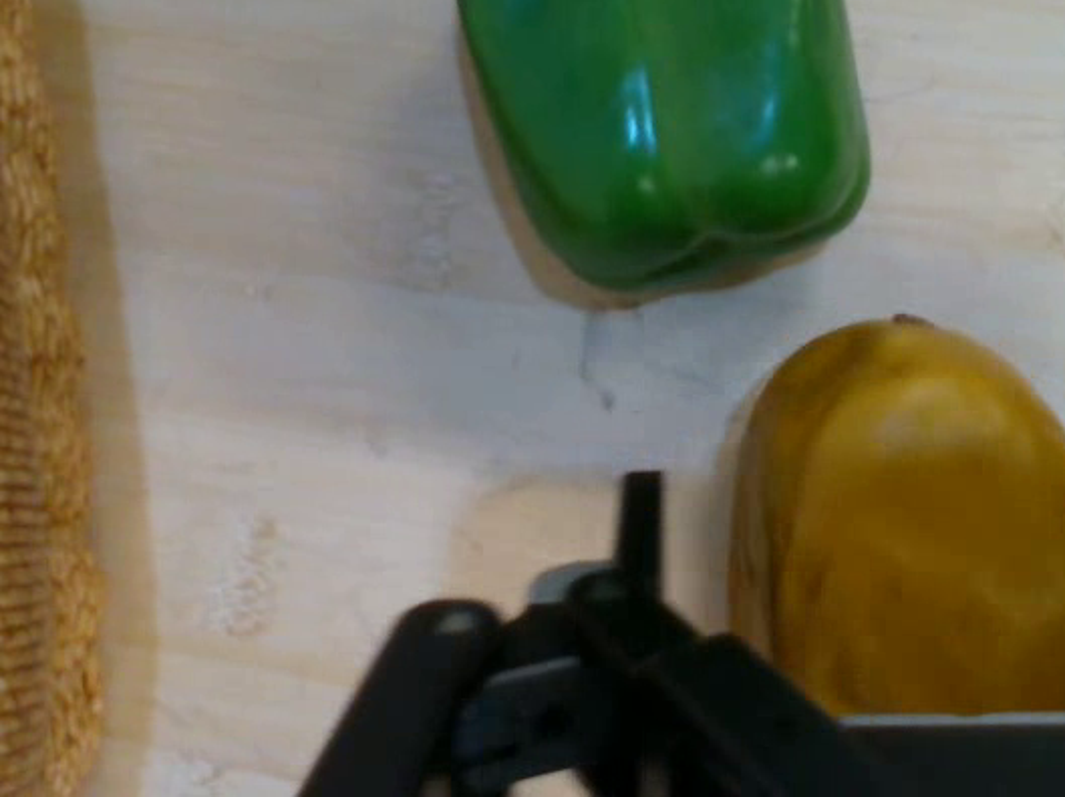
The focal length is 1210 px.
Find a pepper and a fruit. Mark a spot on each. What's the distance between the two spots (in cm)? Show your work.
Pepper: pixel (655, 43), depth ≈ 17.2 cm
Fruit: pixel (917, 526), depth ≈ 16.5 cm
Gap across the image ≈ 7.6 cm
Depth gap = 17.2 - 16.5 = 0.7 cm
Distance = √(gap across the image² + depth gap²) = √(7.6² + 0.7²) = 7.6 cm
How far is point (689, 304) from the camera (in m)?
0.23
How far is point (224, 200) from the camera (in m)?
0.25
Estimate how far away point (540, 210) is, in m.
0.19
